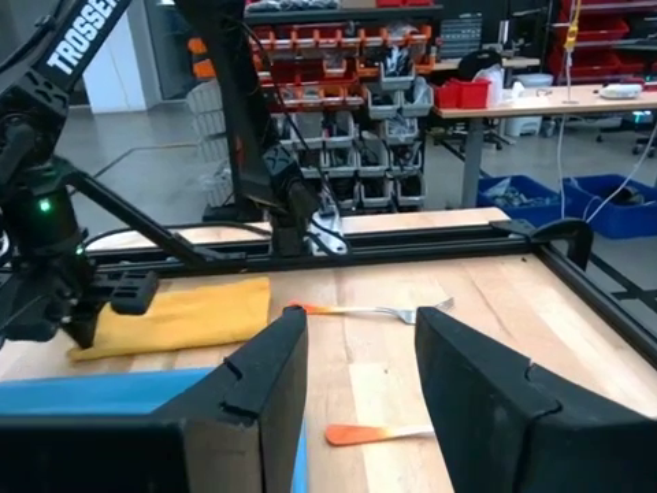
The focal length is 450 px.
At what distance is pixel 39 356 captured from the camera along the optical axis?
490mm

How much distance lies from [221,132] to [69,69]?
7.626 ft

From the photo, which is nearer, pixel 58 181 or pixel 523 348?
pixel 58 181

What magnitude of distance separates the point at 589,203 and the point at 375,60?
1.512 m

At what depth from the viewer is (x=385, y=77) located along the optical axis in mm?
2031

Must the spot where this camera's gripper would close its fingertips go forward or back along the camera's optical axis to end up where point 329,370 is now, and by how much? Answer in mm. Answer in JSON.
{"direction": "forward", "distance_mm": 345}

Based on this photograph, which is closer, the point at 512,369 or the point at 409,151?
the point at 512,369

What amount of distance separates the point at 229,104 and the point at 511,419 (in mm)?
518

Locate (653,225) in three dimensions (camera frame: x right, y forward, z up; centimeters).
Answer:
(180.4, 247.3, 11.8)

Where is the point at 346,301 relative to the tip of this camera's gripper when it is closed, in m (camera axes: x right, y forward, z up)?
(0.016, 0.455, -0.052)

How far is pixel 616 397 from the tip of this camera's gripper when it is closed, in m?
0.408

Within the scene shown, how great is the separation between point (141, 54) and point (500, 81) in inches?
190.47

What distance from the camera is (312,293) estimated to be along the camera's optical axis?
1.927ft

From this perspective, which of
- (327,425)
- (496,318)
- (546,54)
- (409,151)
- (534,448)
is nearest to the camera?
(534,448)

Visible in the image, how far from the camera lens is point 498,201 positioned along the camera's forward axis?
261.3 centimetres

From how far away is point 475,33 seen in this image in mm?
4056

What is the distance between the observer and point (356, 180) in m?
2.246

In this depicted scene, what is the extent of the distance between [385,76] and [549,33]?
2604 millimetres

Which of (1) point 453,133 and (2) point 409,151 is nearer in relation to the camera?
(2) point 409,151

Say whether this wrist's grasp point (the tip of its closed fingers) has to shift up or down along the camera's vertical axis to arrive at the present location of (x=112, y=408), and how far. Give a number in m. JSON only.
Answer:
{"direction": "down", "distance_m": 0.136}

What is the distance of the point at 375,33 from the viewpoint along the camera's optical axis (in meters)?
1.992

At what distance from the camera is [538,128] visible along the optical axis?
175.97 inches

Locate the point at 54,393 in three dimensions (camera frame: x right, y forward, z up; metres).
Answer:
(-0.268, 0.419, -0.144)

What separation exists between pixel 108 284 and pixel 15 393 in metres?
0.134

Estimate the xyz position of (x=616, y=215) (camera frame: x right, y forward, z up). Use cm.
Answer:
(157.1, 242.9, 16.8)

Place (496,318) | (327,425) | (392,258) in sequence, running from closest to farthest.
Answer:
(327,425)
(496,318)
(392,258)

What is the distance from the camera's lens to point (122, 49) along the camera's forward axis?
17.396 feet
